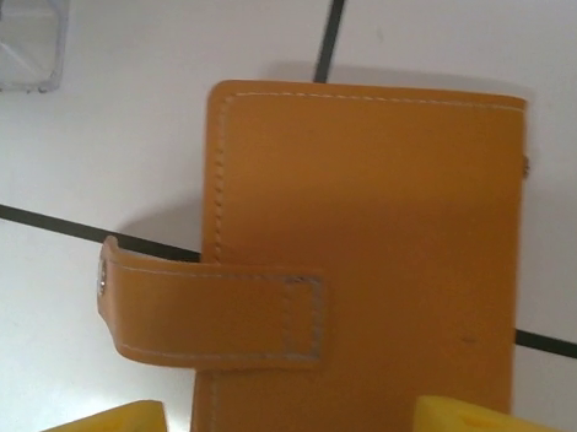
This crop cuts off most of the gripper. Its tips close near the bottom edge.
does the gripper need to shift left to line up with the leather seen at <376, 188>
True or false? False.
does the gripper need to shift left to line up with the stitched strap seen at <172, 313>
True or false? True.
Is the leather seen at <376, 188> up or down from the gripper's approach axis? The gripper should go up.
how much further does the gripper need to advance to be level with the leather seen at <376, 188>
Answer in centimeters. Close to 3.4 cm.
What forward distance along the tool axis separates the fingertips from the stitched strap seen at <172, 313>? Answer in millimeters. Close to 15 mm.
